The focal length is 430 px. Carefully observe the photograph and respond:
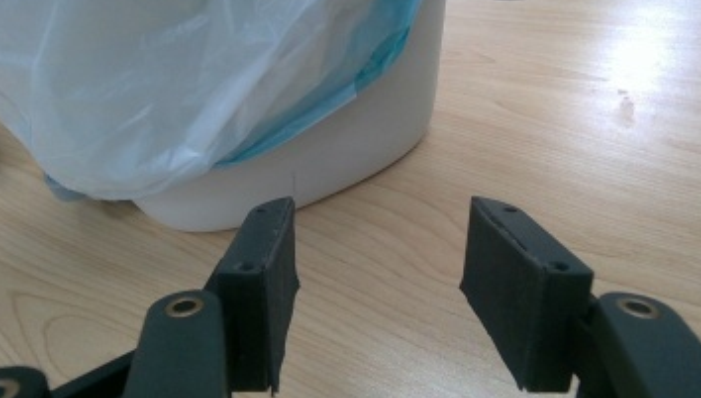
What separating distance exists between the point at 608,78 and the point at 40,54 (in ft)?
0.99

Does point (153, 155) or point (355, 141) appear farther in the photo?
point (355, 141)

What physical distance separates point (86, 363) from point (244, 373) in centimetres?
13.1

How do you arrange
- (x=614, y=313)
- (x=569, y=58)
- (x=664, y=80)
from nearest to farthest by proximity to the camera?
1. (x=614, y=313)
2. (x=664, y=80)
3. (x=569, y=58)

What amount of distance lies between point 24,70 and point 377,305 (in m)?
0.14

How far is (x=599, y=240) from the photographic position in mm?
189

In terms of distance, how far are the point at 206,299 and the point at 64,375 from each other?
14.1 centimetres

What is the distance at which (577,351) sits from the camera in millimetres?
72

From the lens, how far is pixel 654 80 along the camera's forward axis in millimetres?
273

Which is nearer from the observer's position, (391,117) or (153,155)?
(153,155)

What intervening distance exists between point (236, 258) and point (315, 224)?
0.13 metres

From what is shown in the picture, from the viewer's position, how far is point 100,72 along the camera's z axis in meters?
0.13

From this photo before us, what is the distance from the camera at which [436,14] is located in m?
0.19

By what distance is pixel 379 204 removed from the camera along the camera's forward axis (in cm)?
21.6

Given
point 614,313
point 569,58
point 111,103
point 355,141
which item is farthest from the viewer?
point 569,58

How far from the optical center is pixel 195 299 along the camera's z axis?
0.226 feet

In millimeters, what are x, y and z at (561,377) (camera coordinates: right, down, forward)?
(38, 32, 77)

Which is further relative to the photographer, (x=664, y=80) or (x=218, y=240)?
(x=664, y=80)

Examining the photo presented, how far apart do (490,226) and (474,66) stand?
240 mm

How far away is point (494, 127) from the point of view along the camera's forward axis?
25.1 cm

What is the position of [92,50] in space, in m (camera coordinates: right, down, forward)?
(-0.075, -0.043, 0.124)

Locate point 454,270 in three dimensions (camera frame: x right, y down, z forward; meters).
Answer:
(0.045, 0.031, 0.185)

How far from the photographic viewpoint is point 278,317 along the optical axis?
0.262ft
